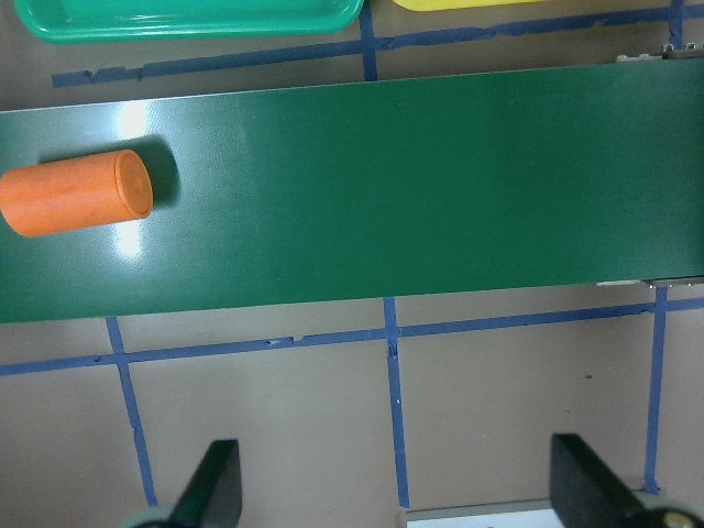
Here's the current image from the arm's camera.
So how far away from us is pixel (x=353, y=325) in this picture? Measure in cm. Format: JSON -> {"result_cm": 45.4}
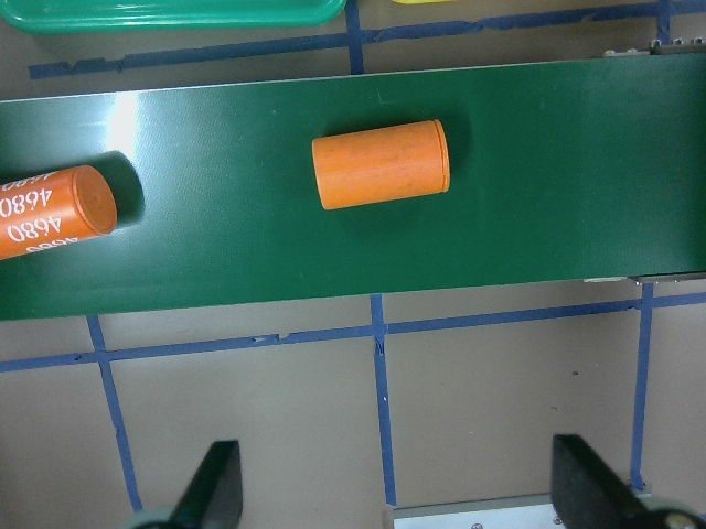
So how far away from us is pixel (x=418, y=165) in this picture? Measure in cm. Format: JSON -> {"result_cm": 31.6}
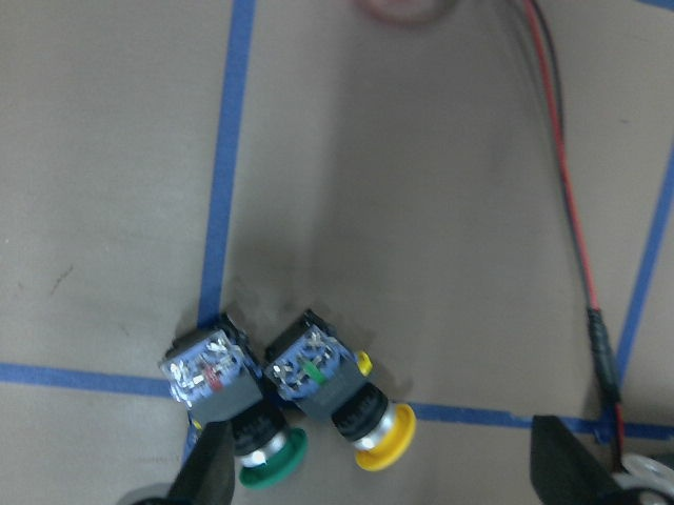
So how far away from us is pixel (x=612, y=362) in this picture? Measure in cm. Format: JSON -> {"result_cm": 28.5}
